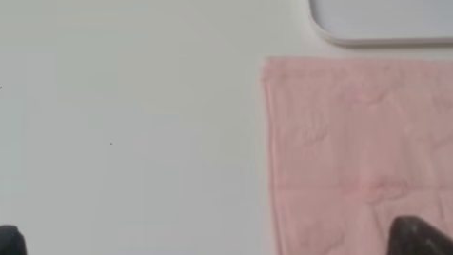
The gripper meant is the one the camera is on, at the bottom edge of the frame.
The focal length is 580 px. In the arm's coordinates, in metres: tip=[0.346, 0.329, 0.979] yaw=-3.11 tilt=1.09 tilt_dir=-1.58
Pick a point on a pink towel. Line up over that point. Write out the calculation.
Pink towel: pixel (370, 176)
Where the gripper would land: below the picture
Offset right in the picture ≈ 0.149 m
Offset up in the picture ≈ 0.166 m
Picture right, in the arm's axes = (cos(yaw), sin(yaw)) = (cos(-3.11), sin(-3.11)) = (-1.000, -0.032)
Picture up, in the arm's axes = (-sin(yaw), cos(yaw)) = (0.032, -1.000)
Move = offset right * picture right + offset up * picture up = 0.149 * (-1.000, -0.032) + 0.166 * (0.032, -1.000) = (-0.144, -0.171) m
New position = tip + move = (0.346, 0.329) + (-0.144, -0.171) = (0.202, 0.158) m
Length of the move = sqrt((-0.144)^2 + (-0.171)^2) = 0.224 m
Lined up to begin with (within 0.02 m)? 0.224 >= 0.02, so no
